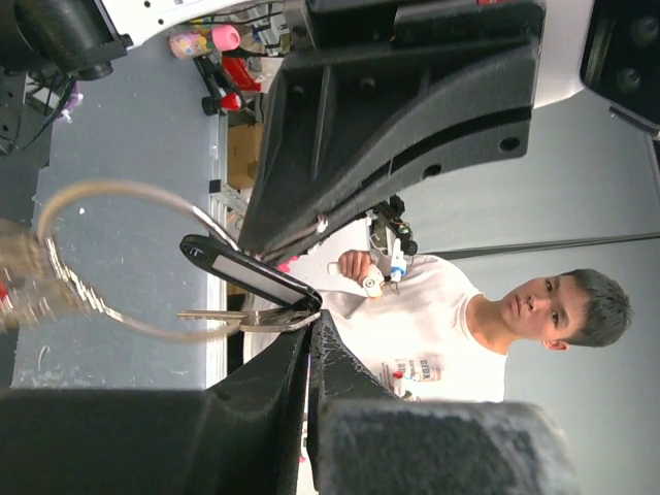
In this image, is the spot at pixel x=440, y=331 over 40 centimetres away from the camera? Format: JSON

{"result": true}

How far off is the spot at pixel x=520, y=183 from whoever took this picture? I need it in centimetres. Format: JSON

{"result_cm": 285.6}

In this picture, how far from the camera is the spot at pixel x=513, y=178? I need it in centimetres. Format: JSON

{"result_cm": 286.8}

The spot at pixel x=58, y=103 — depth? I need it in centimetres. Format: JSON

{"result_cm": 47.7}

